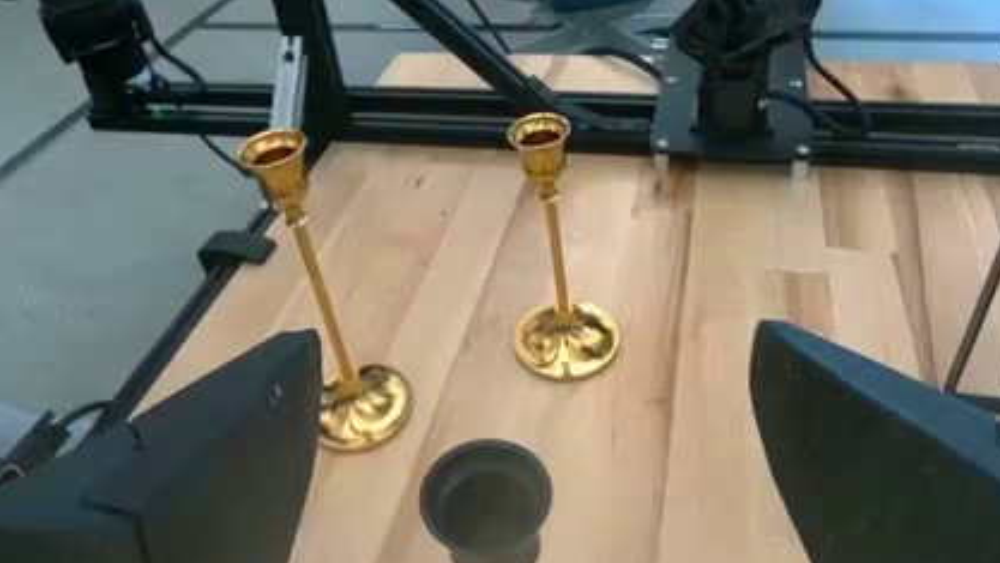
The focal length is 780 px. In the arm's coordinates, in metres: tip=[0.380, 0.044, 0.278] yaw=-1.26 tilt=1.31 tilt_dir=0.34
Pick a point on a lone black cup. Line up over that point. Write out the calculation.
Lone black cup: pixel (488, 497)
Spot straight below the gripper: below the picture
Error right in the picture ≈ -0.016 m
Error up in the picture ≈ 0.042 m
Picture right, in the arm's axes = (cos(yaw), sin(yaw)) = (cos(-1.26), sin(-1.26)) = (0.306, -0.952)
Picture up, in the arm's axes = (-sin(yaw), cos(yaw)) = (0.952, 0.306)
Move = error right × picture right + error up × picture up = -0.016 × (0.306, -0.952) + 0.042 × (0.952, 0.306) = (0.035, 0.028) m
New position = tip + move = (0.380, 0.044) + (0.035, 0.028) = (0.415, 0.072) m
Length of the move = √(0.035² + 0.028²) = 0.045 m
Lined up to begin with (within 0.02 m)? 0.045 ≥ 0.02, so no
